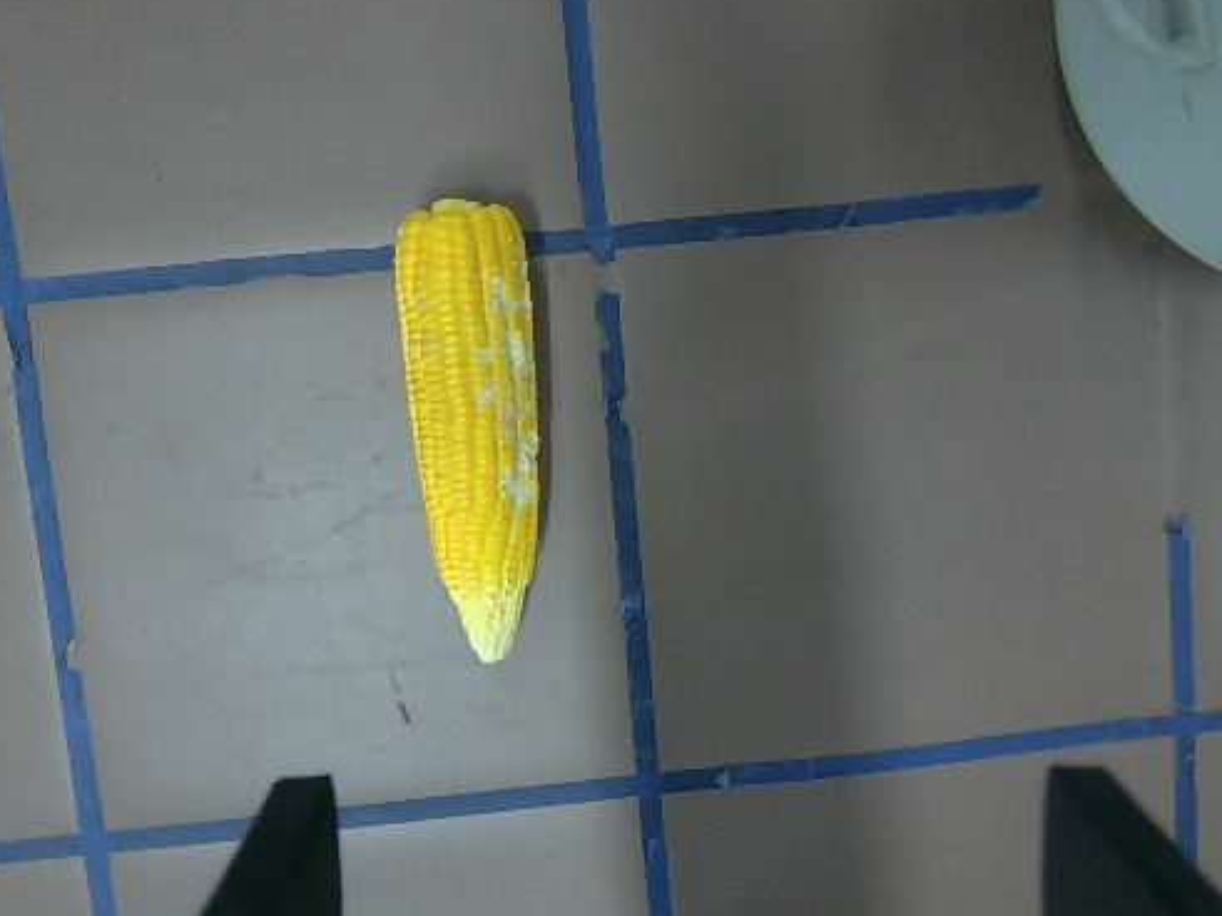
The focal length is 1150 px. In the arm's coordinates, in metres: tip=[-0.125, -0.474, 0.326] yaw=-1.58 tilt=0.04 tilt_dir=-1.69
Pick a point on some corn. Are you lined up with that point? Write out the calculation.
Corn: pixel (461, 250)
Going straight down, the gripper lands at: (588, 433)
Gap right in the image ≈ -0.049 m
Gap up in the image ≈ 0.079 m
Image right, in the arm's axes = (cos(yaw), sin(yaw)) = (cos(-1.58), sin(-1.58)) = (-0.009, -1.000)
Image up, in the arm's axes = (-sin(yaw), cos(yaw)) = (1.000, -0.009)
Move = gap right × image right + gap up × image up = -0.049 × (-0.009, -1.000) + 0.079 × (1.000, -0.009) = (0.079, 0.048) m
Target = tip + move = (-0.125, -0.474) + (0.079, 0.048) = (-0.046, -0.426) m
Distance to move = √(0.079² + 0.048²) = 0.092 m
Lined up (within 0.02 m)? 0.092 ≥ 0.02, so no
